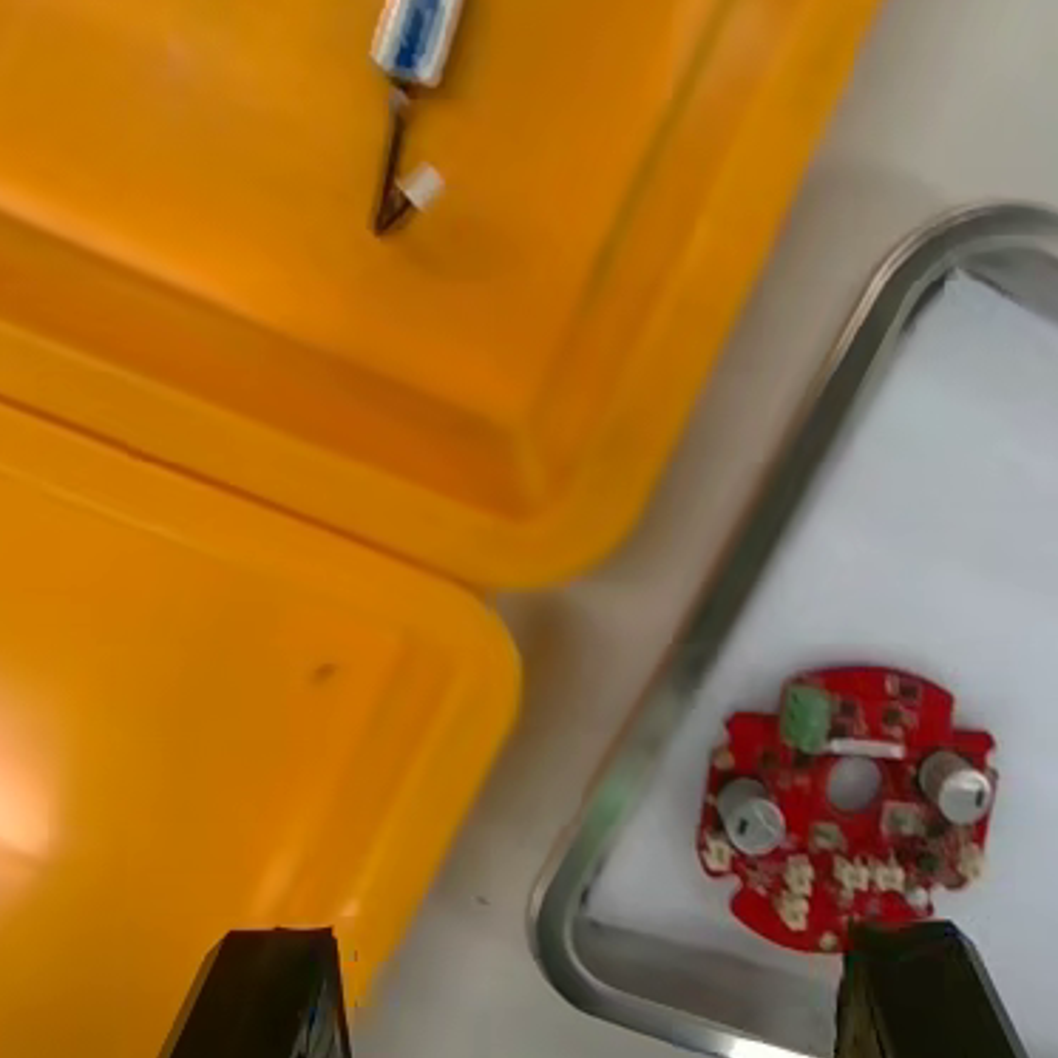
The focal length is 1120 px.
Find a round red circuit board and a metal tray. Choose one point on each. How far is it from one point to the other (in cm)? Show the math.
Round red circuit board: pixel (846, 843), depth ≈ 33.6 cm
Metal tray: pixel (747, 526), depth ≈ 28.9 cm
Gap in the image plane ≈ 10.7 cm
Depth gap = 33.6 - 28.9 = 4.7 cm
Distance = √(gap in the image plane² + depth gap²) = √(10.7² + 4.7²) = 11.7 cm
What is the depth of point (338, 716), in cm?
32.4
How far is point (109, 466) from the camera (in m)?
0.229
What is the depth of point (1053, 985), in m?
0.372
